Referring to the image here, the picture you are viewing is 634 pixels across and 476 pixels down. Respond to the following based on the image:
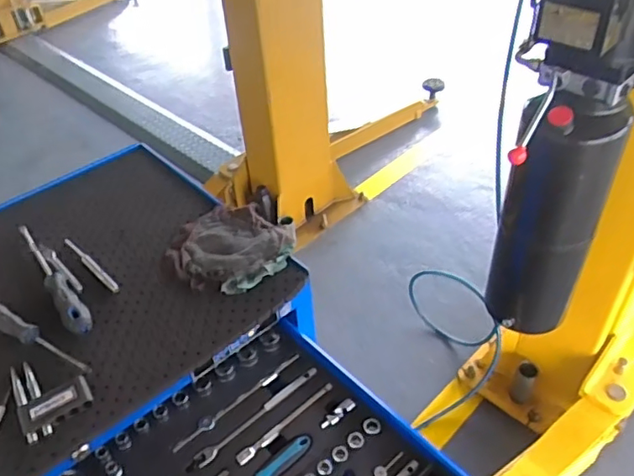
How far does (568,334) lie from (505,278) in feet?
1.105

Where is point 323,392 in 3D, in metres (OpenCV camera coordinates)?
(0.008, 0.193, 0.713)

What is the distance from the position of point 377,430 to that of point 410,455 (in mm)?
45

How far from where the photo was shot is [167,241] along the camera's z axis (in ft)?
2.681

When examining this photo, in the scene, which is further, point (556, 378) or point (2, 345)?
point (556, 378)

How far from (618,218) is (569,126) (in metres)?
0.379

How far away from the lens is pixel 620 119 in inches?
38.56

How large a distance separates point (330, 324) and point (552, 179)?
1.003 meters

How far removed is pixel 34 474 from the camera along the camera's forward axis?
573 millimetres

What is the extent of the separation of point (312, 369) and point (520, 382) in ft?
3.496

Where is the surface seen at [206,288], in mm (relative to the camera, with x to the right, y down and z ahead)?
(-144, 66, 736)

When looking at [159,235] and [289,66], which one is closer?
[159,235]

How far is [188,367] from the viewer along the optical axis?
653 mm

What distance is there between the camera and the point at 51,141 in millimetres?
2568

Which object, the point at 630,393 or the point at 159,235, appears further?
the point at 630,393

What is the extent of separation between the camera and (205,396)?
71.8 cm

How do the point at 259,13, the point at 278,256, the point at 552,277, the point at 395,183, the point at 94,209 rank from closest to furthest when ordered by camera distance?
the point at 278,256, the point at 94,209, the point at 552,277, the point at 259,13, the point at 395,183

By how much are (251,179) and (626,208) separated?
50.98 inches

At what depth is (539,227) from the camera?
43.97 inches

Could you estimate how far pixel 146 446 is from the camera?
673 millimetres

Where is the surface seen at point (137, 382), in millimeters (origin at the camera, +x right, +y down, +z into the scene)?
(-204, 164, 645)

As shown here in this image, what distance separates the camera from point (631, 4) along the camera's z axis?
0.836 meters

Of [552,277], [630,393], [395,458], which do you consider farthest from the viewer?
[630,393]
